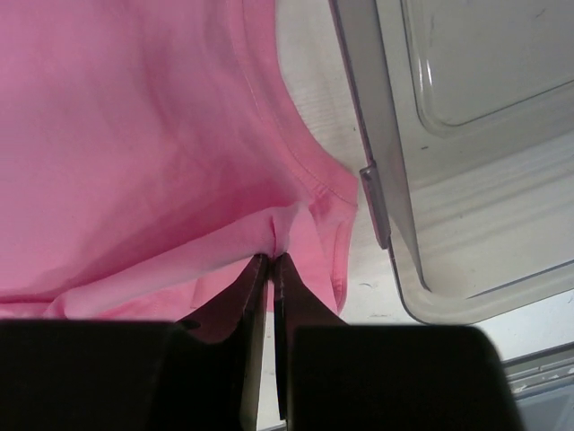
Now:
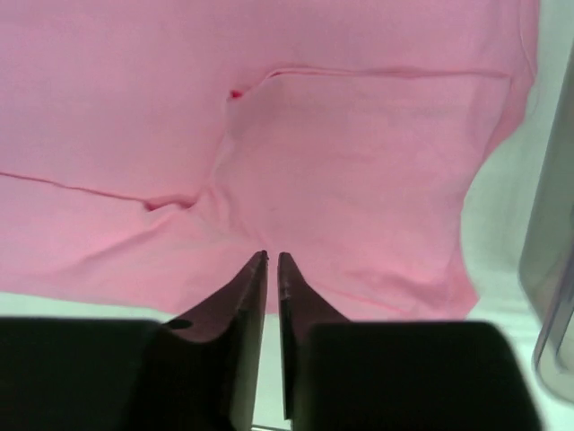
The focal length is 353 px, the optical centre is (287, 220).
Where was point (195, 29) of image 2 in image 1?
out of view
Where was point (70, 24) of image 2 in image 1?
out of view
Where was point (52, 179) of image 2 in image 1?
out of view
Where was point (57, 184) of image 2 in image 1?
out of view
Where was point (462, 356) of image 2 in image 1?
on the gripper
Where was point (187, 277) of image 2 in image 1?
hidden
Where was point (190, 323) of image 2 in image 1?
on the gripper
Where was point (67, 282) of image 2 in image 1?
out of view
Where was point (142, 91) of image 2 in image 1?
out of view
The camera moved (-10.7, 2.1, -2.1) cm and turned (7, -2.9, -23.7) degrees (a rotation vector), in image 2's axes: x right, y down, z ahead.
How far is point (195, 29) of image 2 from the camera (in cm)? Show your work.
Same point in image 1: out of view, so can't triangulate
Estimated depth ~ 21.3 cm
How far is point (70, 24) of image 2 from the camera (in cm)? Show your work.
Same point in image 1: out of view, so can't triangulate
Estimated depth ~ 21.9 cm
